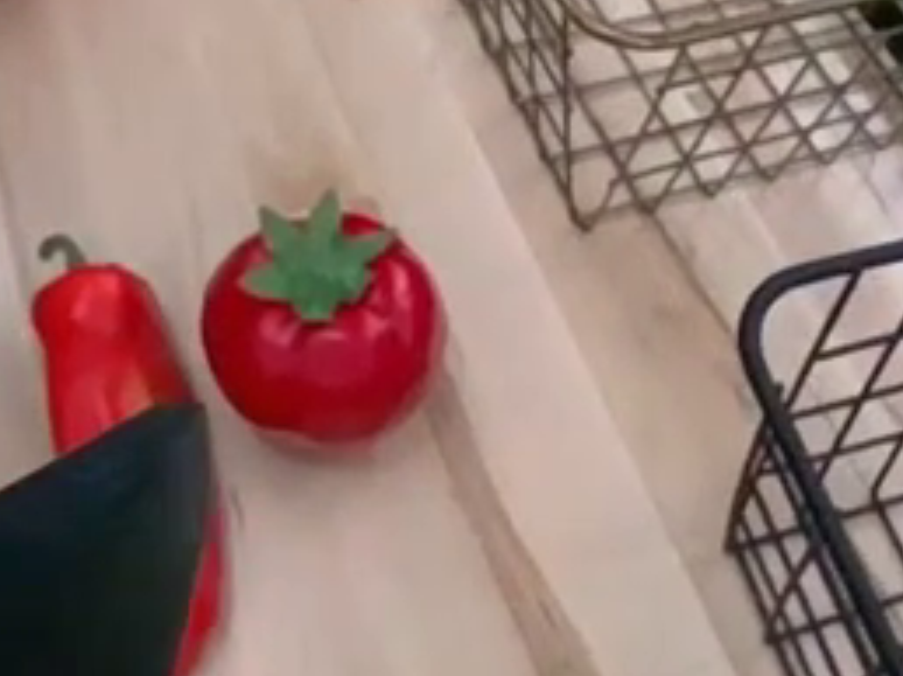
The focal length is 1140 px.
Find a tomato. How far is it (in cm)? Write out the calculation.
Location: (323, 309)
Edges: (246, 419), (397, 239)
Size in the image = √((397 − 246)² + (419 − 239)²) = 235 px
Actual size ≈ 6.5 cm
Distance from the camera = focal length × actual size ÷ size in the image = 1140 × 6.5 ÷ 235 = 31.5 cm
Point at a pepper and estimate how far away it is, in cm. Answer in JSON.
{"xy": [96, 313], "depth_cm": 33.0}
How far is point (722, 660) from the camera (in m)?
0.329
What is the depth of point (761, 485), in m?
0.362
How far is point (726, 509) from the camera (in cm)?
35.5
